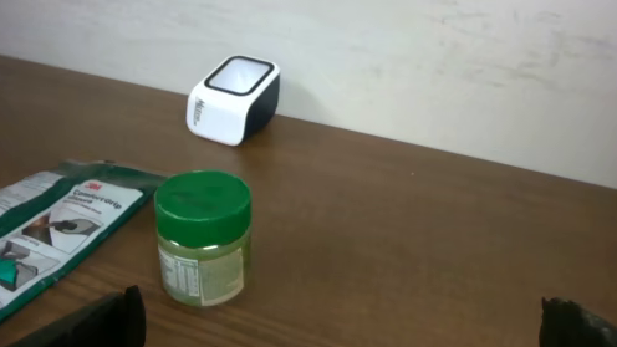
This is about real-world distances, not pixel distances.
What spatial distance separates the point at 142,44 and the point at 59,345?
26.92 inches

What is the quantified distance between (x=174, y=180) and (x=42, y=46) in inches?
24.19

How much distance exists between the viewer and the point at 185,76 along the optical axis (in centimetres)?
67.3

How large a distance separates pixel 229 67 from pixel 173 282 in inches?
14.24

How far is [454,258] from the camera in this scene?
1.269ft

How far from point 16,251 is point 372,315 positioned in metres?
0.28

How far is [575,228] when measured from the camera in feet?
1.49

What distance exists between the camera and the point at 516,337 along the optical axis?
0.31 meters

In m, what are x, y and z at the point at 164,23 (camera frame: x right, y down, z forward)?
(-0.224, -0.236, 0.642)

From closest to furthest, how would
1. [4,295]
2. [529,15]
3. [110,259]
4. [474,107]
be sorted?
1. [4,295]
2. [110,259]
3. [529,15]
4. [474,107]

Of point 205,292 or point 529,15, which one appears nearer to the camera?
point 205,292

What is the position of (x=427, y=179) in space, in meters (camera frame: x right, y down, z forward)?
(0.155, 0.008, 0.518)

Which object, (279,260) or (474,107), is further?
(474,107)

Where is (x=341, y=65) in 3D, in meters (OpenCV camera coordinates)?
(0.049, -0.158, 0.587)

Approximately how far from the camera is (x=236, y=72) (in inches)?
22.32

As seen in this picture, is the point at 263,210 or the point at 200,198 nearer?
the point at 200,198

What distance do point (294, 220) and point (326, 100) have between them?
0.26 meters

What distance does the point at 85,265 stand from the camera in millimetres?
335

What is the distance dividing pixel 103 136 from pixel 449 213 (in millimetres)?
440

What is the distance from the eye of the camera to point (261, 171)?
0.49m

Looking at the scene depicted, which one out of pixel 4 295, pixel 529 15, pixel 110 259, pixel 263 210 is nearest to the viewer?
pixel 4 295

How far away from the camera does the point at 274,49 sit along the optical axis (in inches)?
23.90

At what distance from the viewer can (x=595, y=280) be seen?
0.38 m
